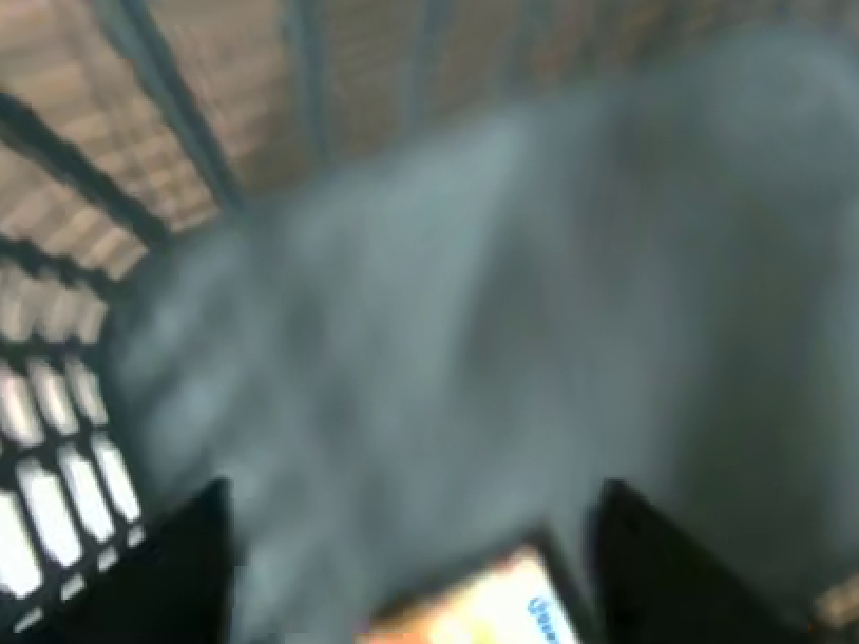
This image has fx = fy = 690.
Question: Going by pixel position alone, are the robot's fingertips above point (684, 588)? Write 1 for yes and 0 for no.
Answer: 1

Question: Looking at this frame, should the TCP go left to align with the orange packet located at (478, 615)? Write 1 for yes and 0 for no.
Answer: 0

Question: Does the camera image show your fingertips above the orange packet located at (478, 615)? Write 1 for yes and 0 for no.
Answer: 1

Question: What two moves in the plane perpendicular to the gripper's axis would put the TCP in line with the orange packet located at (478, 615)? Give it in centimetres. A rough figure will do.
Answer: right: 3 / down: 15

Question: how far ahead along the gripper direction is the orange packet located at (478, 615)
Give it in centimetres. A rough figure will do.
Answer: 10

